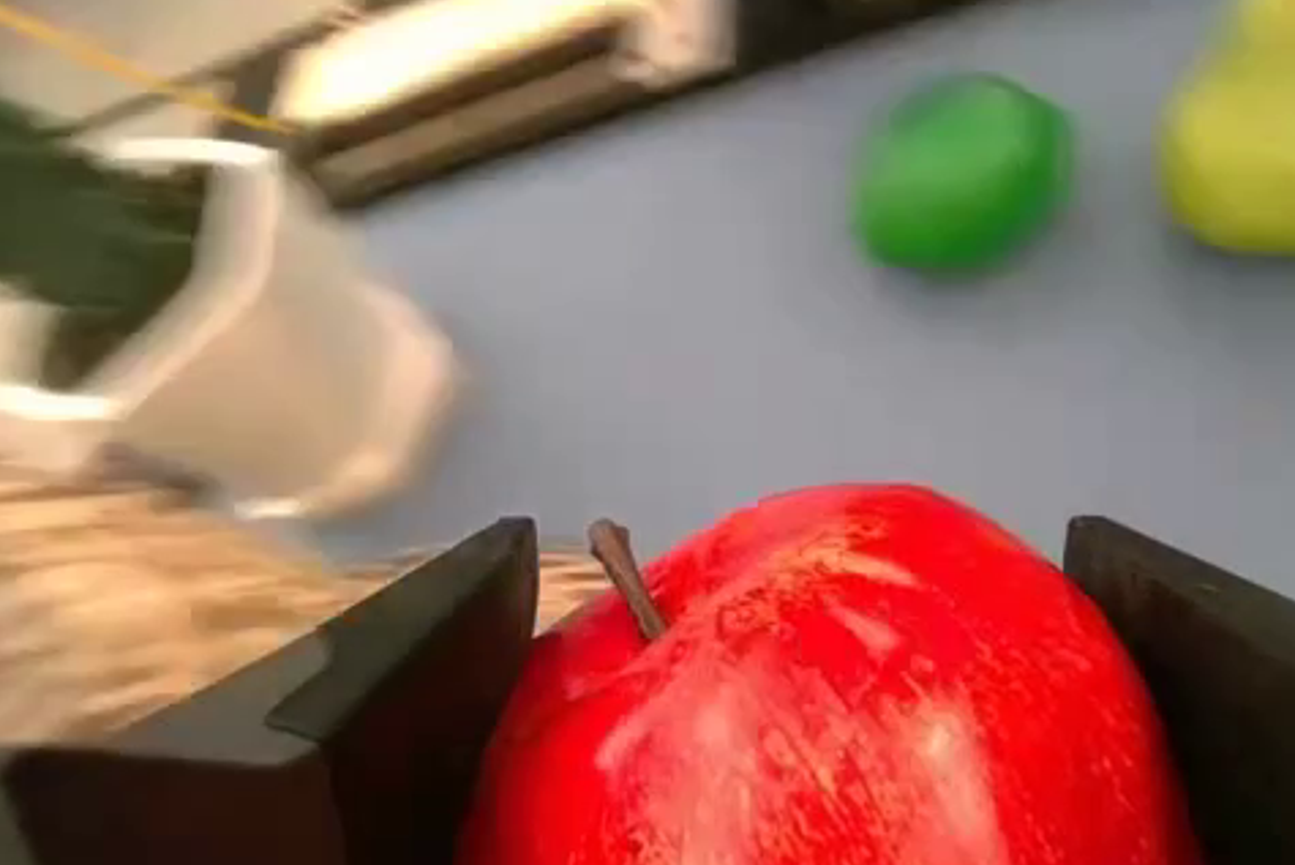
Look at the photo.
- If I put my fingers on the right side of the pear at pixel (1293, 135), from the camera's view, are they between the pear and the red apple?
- no
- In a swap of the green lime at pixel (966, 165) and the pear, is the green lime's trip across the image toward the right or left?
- right
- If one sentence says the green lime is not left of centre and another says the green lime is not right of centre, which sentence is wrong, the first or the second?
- the second
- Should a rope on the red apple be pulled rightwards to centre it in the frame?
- no
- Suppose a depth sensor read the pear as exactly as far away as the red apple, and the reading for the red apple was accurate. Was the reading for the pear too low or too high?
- too low
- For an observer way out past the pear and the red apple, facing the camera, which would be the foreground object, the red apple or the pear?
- the pear
